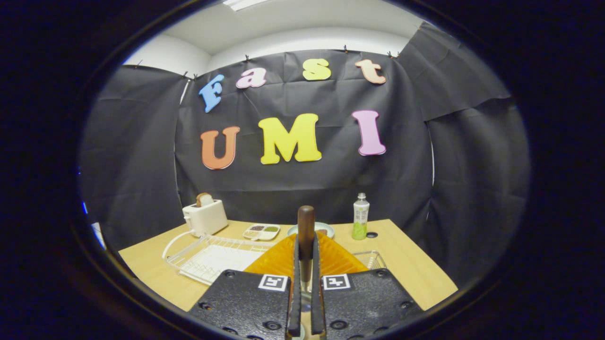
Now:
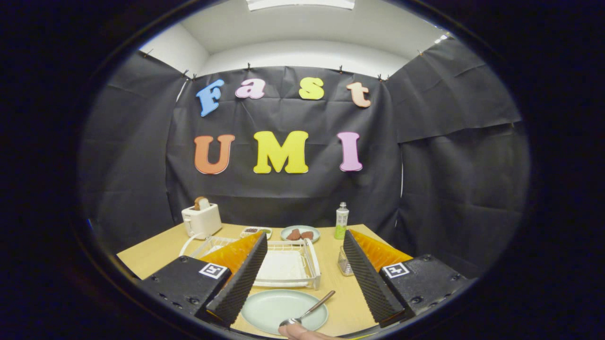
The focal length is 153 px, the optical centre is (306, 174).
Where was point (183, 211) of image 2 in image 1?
[184, 209]
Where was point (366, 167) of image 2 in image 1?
[390, 150]
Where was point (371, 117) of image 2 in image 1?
[389, 94]
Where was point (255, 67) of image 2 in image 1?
[254, 57]
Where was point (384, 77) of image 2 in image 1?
[394, 54]
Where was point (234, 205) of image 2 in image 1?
[243, 200]
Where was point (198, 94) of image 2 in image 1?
[201, 92]
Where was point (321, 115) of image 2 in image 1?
[331, 95]
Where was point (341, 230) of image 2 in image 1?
[359, 228]
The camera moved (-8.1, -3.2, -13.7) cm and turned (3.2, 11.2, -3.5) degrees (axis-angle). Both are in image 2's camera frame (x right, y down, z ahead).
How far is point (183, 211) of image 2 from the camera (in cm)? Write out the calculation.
Same point in image 1: (184, 209)
Lens distortion: too large to triangulate
Depth by eye ≈ 51.4 cm
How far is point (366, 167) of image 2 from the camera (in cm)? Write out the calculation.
Same point in image 1: (390, 150)
Lens distortion: too large to triangulate
Depth by eye ≈ 100.1 cm
